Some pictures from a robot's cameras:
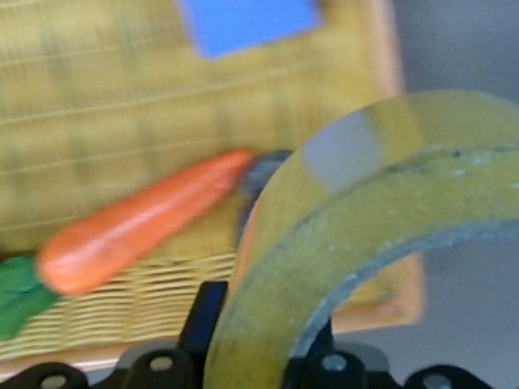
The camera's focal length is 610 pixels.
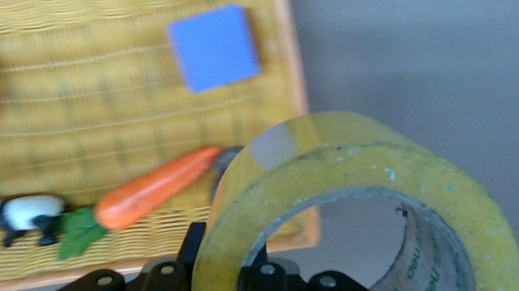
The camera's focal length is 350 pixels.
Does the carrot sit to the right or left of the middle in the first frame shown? left
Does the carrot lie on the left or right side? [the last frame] left
